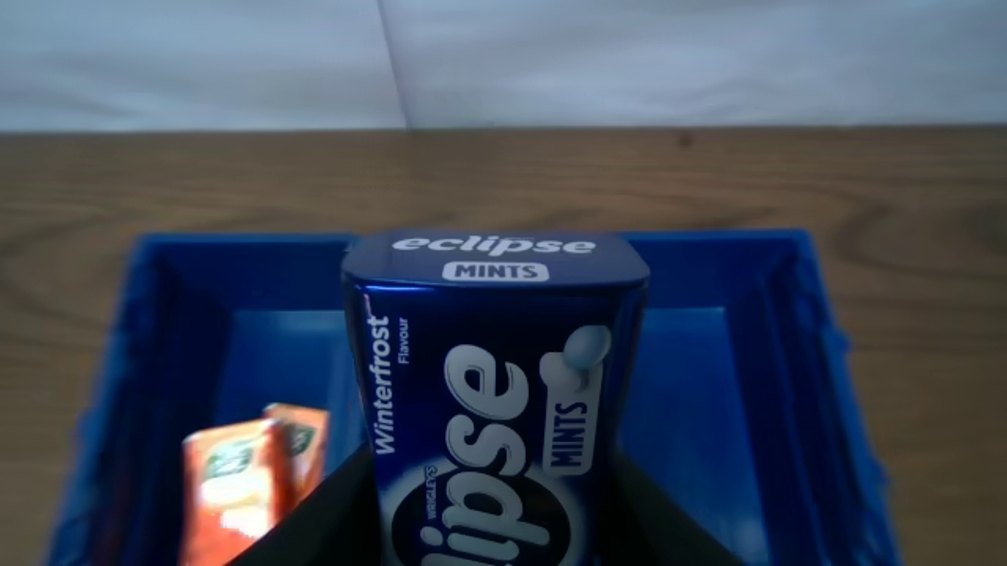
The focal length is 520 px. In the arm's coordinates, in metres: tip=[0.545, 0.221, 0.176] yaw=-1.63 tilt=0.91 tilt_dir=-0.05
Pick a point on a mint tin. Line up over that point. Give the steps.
Mint tin: at (496, 378)
Going straight down, the gripper lands at: (502, 445)
Offset right in the image ≈ 0.000 m
Offset up in the image ≈ 0.004 m
Image right, in the arm's axes = (cos(yaw), sin(yaw)) = (cos(-1.63), sin(-1.63)) = (-0.059, -0.998)
Image up, in the arm's axes = (-sin(yaw), cos(yaw)) = (0.998, -0.059)
Move = offset right × image right + offset up × image up = 0.000 × (-0.059, -0.998) + 0.004 × (0.998, -0.059) = (0.004, 0.000) m
New position = tip + move = (0.545, 0.221) + (0.004, 0.000) = (0.549, 0.221) m
Length of the move = √(0.004² + 0.000²) = 0.004 m
Lined up already (within 0.02 m)? 0.004 < 0.02, so yes
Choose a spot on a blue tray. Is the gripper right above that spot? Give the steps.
Blue tray: at (770, 268)
Going straight down, the gripper lands at: (502, 445)
Offset right in the image ≈ 0.126 m
Offset up in the image ≈ 0.100 m
Image right, in the arm's axes = (cos(yaw), sin(yaw)) = (cos(-1.63), sin(-1.63)) = (-0.059, -0.998)
Image up, in the arm's axes = (-sin(yaw), cos(yaw)) = (0.998, -0.059)
Move = offset right × image right + offset up × image up = 0.126 × (-0.059, -0.998) + 0.100 × (0.998, -0.059) = (0.092, -0.132) m
New position = tip + move = (0.545, 0.221) + (0.092, -0.132) = (0.637, 0.089) m
Length of the move = √(0.092² + (-0.132)²) = 0.161 m
Lined up (within 0.02 m)? 0.161 ≥ 0.02, so no
